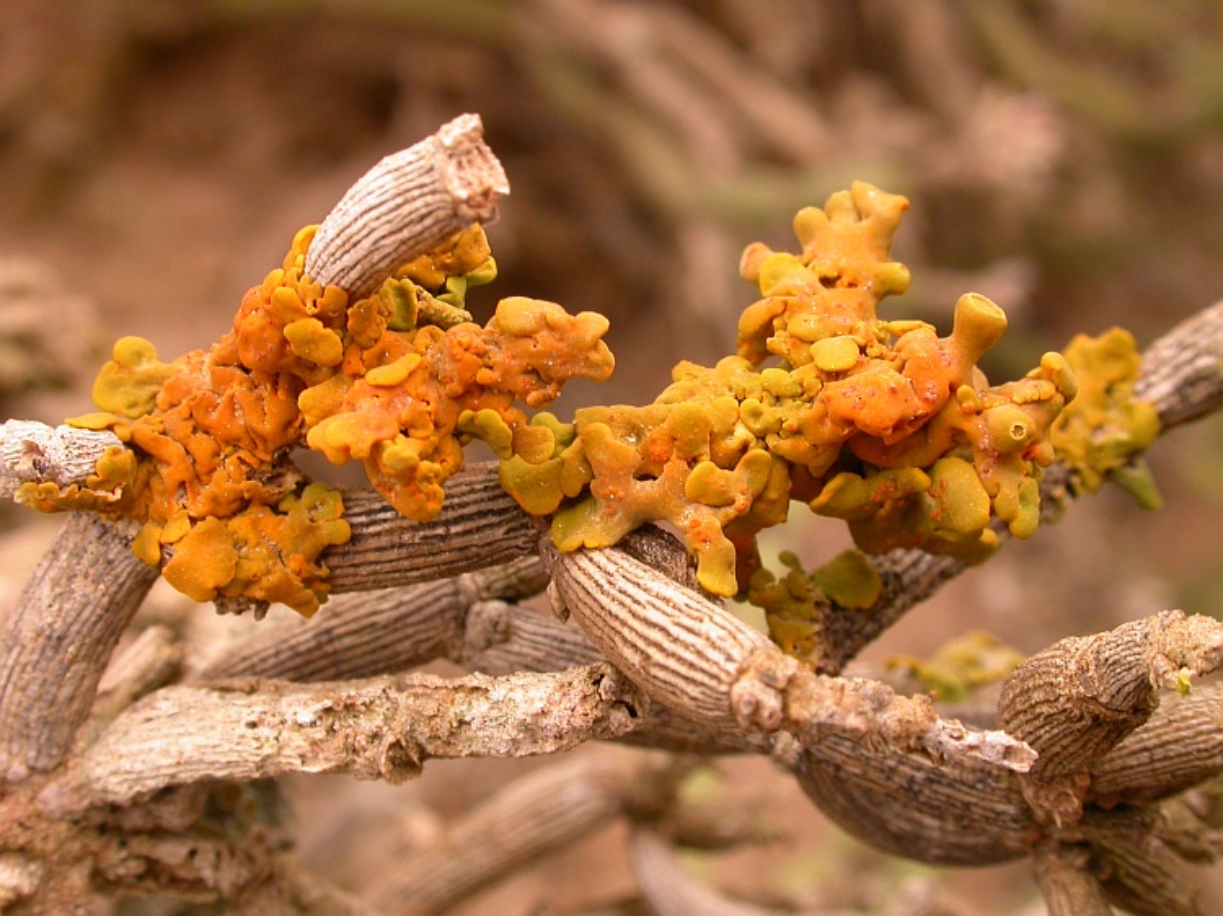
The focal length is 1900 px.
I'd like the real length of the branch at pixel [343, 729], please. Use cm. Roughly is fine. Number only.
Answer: 3
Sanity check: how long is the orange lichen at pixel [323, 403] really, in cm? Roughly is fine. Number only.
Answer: 3
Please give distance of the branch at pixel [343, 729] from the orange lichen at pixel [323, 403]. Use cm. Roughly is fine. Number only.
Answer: 2
